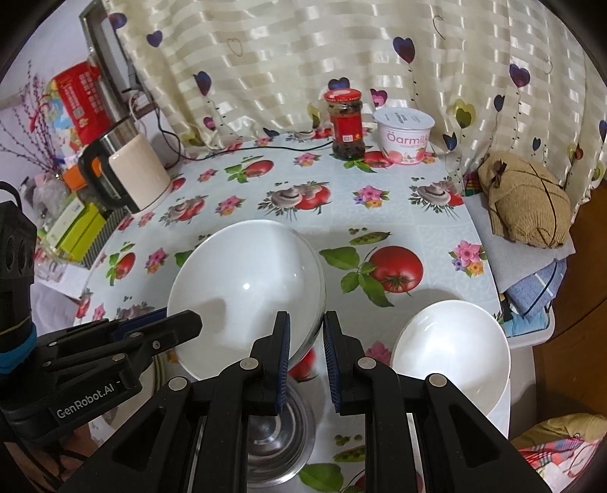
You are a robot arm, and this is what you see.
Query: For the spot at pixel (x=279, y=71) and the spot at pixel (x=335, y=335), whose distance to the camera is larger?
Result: the spot at pixel (x=279, y=71)
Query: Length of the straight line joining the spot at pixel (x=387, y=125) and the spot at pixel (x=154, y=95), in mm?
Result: 520 mm
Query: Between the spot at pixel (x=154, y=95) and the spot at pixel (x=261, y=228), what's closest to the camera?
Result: the spot at pixel (x=261, y=228)
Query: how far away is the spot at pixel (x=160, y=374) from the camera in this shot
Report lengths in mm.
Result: 218 mm
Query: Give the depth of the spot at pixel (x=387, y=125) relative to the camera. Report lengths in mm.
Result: 332 mm
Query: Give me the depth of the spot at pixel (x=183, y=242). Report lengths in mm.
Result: 372 mm
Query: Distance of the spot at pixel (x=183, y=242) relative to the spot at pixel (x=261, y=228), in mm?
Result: 279 mm
